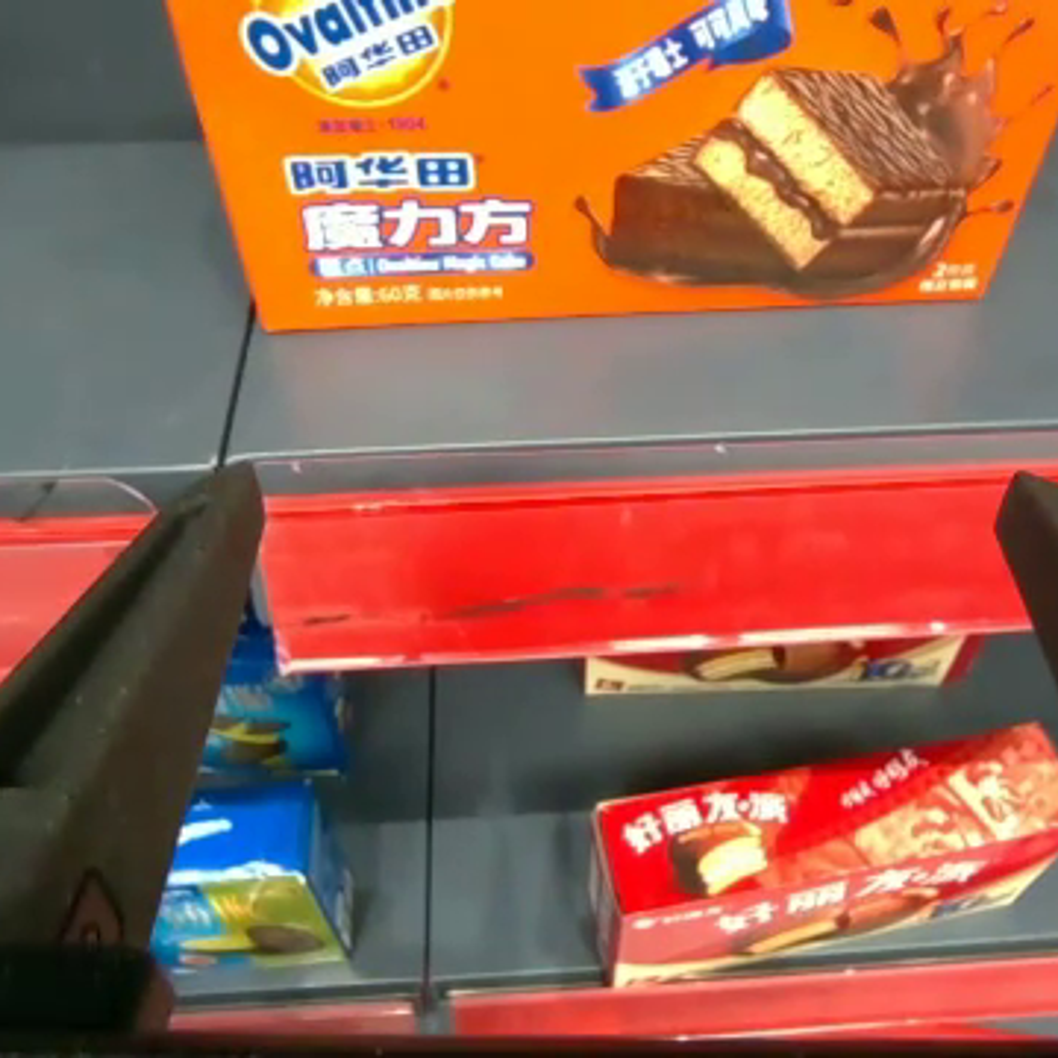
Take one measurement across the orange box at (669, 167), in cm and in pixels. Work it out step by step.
Physical span ≈ 17.3 cm
Endpoints: (213, 167), (1038, 167)
Span in the image = 1038 - 213 = 825 px
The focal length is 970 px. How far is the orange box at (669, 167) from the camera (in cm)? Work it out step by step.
Depth = focal length · physical span / span in the image = 970 · 17.3 / 825 = 20.3 cm
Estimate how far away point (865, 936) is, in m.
0.496
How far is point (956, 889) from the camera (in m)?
0.476
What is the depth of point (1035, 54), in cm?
18.7
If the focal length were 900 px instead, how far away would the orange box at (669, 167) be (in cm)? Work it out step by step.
Depth = focal length · physical span / span in the image = 900 · 17.3 / 825 = 18.9 cm
